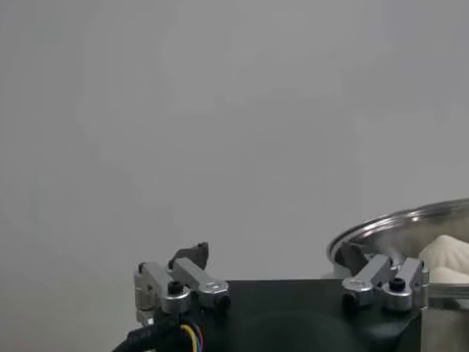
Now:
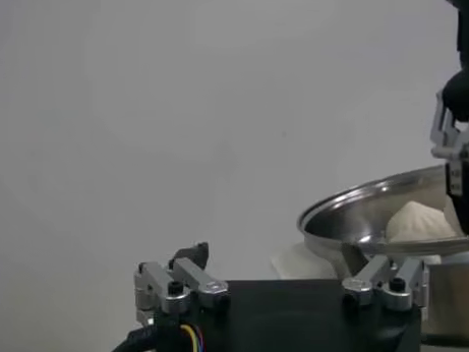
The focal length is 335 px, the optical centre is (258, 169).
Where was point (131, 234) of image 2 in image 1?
[159, 249]
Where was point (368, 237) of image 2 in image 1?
hidden
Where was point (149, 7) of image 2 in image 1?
[188, 32]
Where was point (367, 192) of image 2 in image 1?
[398, 222]
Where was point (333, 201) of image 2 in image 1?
[362, 229]
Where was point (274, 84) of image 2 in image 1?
[305, 108]
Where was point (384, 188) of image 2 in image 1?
[414, 218]
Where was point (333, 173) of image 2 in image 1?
[361, 198]
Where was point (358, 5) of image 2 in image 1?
[392, 32]
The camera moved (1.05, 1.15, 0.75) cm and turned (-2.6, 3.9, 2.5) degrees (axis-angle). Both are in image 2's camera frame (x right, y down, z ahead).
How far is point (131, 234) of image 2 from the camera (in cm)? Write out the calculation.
Match in image 1: (159, 249)
Lens distortion: small
Corrected for the turn = (159, 249) rotated by (2.6, -3.9, -2.5) degrees = (138, 239)
Shift in x = 138 - 131 = 7 px, too small to triangulate
Depth by eye ≈ 61.4 cm
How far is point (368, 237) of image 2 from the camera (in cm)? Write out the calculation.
Match in image 1: hidden, so can't triangulate
Depth by eye ≈ 44.3 cm
